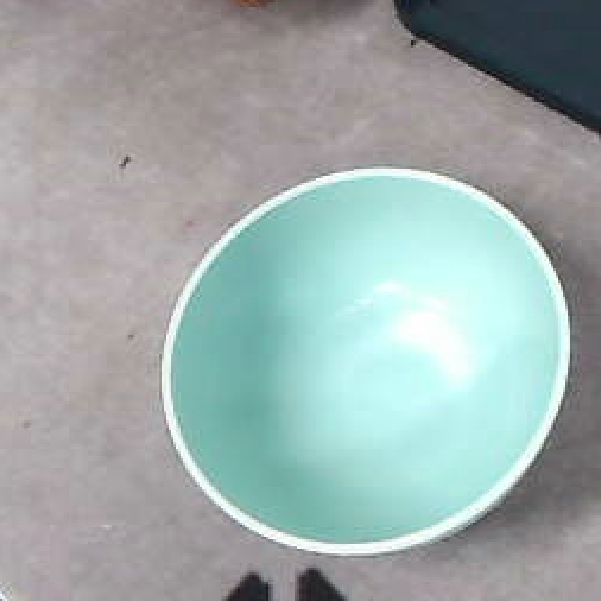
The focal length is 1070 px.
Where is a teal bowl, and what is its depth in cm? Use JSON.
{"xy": [367, 362], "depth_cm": 36.3}
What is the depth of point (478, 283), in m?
0.337
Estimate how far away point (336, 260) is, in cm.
36.2
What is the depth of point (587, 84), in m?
0.379
